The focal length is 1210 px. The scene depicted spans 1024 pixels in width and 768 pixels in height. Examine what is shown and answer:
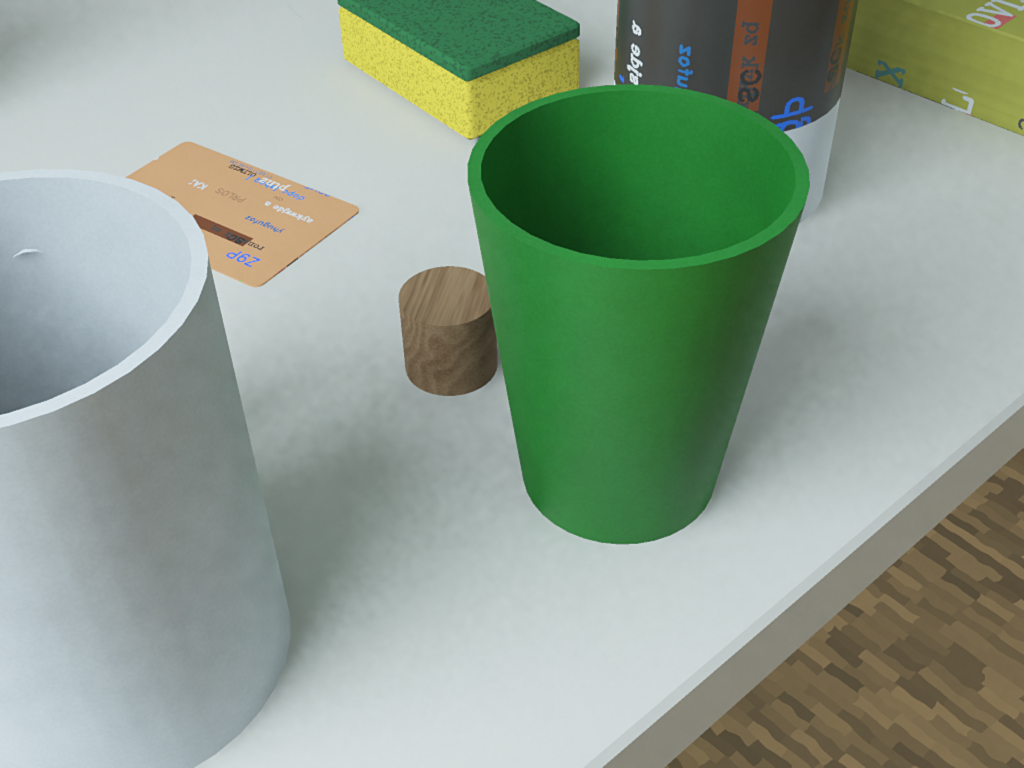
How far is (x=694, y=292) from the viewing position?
9.62 inches

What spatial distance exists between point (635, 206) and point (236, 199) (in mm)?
179

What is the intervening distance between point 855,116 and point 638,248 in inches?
7.63

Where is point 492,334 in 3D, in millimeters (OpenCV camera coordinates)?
(-6, -14, 349)

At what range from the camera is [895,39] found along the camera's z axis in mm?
473

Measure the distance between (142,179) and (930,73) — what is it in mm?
301

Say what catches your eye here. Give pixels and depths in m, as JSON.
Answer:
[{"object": "cylinder", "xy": [448, 331], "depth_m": 0.337}, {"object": "cup", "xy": [623, 332], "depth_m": 0.252}]

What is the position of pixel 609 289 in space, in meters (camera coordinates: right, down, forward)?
(0.020, -0.019, 0.243)

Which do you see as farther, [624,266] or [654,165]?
[654,165]

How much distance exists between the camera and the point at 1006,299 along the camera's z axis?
15.05 inches

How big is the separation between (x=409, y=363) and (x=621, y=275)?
0.12 metres

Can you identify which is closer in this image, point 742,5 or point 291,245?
point 742,5

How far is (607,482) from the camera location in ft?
0.96

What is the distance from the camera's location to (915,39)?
0.47 meters

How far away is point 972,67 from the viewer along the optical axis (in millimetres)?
455

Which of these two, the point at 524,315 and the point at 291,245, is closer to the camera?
the point at 524,315

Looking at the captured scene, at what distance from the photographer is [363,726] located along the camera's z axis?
273 millimetres

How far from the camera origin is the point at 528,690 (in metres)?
0.28
